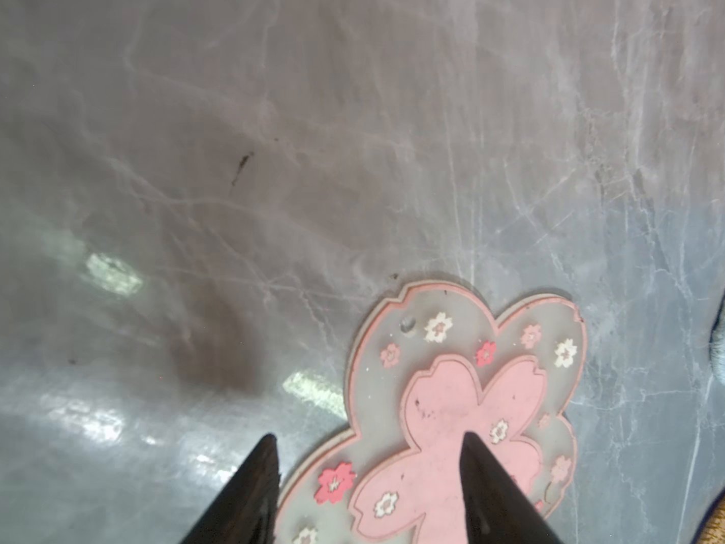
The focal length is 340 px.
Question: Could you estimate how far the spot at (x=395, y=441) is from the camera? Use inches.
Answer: roughly 5 inches

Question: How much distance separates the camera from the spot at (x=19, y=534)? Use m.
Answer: roughly 0.09 metres

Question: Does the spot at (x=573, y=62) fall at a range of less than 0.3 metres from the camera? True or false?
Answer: true

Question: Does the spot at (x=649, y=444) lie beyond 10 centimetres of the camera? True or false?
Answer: true

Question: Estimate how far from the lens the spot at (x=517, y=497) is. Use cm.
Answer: roughly 7 centimetres

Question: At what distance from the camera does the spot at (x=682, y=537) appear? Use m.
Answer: roughly 0.27 metres

